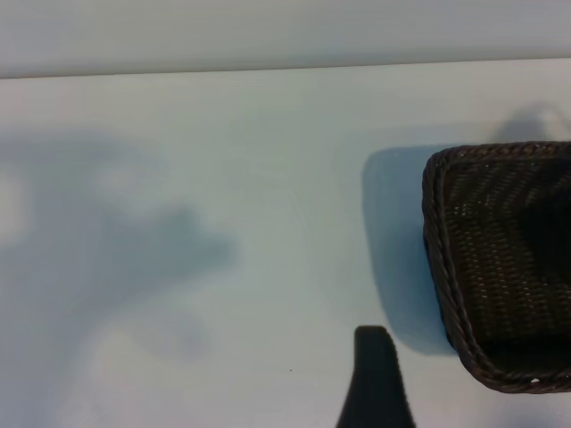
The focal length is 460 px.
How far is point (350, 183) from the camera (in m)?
0.494
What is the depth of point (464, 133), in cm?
54.0
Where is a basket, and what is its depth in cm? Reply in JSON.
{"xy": [496, 200], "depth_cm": 48.3}
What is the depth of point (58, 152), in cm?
47.7
